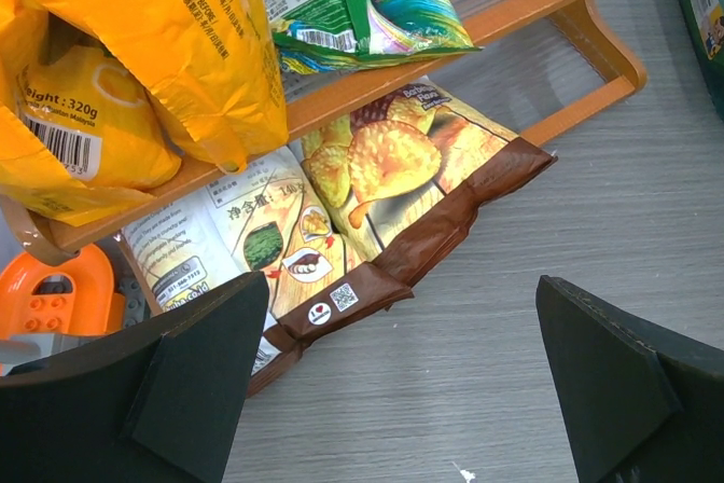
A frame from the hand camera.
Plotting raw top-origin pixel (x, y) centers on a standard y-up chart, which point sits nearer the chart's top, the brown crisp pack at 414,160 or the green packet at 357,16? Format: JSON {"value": "the brown crisp pack"}
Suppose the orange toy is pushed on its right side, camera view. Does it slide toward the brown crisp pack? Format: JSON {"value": "no"}
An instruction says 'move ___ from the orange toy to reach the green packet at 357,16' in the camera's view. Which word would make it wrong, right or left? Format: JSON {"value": "left"}
